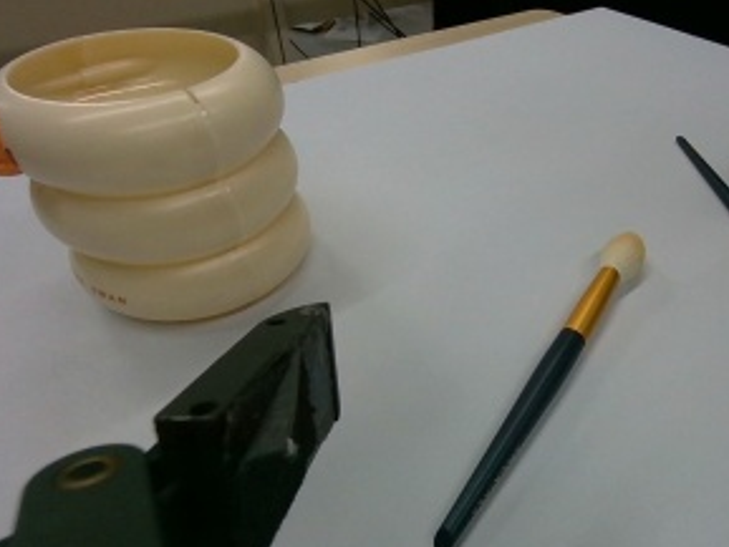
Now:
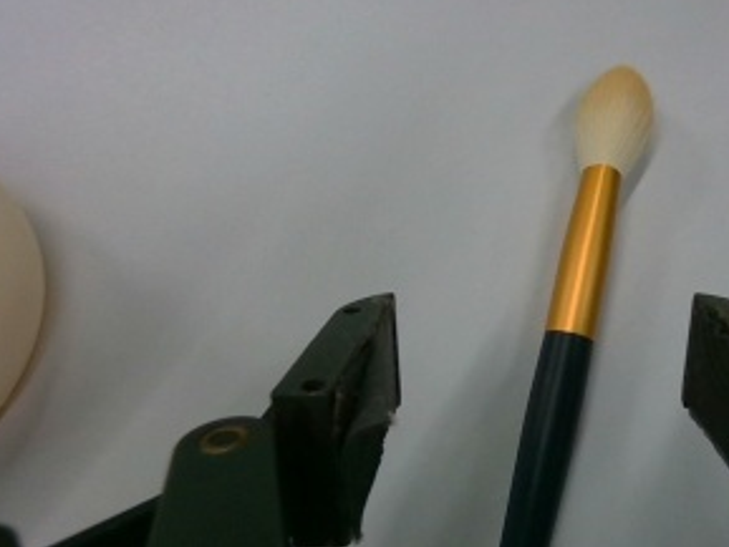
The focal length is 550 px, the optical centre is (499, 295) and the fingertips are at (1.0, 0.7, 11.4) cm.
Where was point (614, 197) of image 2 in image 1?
[613, 285]
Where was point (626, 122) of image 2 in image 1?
[629, 251]
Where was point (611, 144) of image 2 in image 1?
[618, 259]
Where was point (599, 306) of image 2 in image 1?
[593, 327]
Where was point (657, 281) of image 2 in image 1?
[629, 341]
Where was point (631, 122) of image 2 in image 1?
[631, 253]
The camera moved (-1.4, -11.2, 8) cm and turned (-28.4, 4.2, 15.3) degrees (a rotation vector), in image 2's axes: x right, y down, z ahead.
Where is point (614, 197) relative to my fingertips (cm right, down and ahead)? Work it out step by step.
Same point in image 1: (613, 285)
Lens distortion: small
With the camera's turn undone = (613, 285) rotated by (28.4, -4.2, -15.3) degrees = (538, -41)
Disparity in y = -41 - 197 = -238 px
Pixels from centre = -41 - 295 = -336 px
Depth = (focal length × move down - pixels from centre × move ahead) / disparity = (550 × (-11.2) - (-336) × 8) / (-238) = (-6160 - (-2688)) / (-238) = -3472 / (-238) = 14.6 cm
Right of the camera = (x - centre x) × depth / focal length = (614 - 499) × 14.6 / 550 = 3.1 cm
Down from the camera = (y - centre y) × depth / focal length = (197 - 295) × 14.6 / 550 = -2.6 cm
From the fingertips = (right, down, depth) - fingertips = (3.1, -2.6, 14.6) - (1.0, 0.7, 11.4) = (2.1, -3.3, 3.2) cm
Between the fingers? no
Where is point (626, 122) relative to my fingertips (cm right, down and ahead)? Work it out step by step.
Same point in image 1: (629, 251)
Lens distortion: small
With the camera's turn undone = (629, 251) rotated by (28.4, -4.2, -15.3) degrees = (548, -92)
Disparity in y = -92 - 122 = -214 px
Pixels from centre = -92 - 295 = -387 px
Depth = (focal length × move down - pixels from centre × move ahead) / disparity = (550 × (-11.2) - (-387) × 8) / (-214) = (-6160 - (-3096)) / (-214) = -3064 / (-214) = 14.3 cm
Right of the camera = (x - centre x) × depth / focal length = (626 - 499) × 14.3 / 550 = 3.3 cm
Down from the camera = (y - centre y) × depth / focal length = (122 - 295) × 14.3 / 550 = -4.5 cm
From the fingertips = (right, down, depth) - fingertips = (3.3, -4.5, 14.3) - (1.0, 0.7, 11.4) = (2.3, -5.2, 2.9) cm
Between the fingers? no
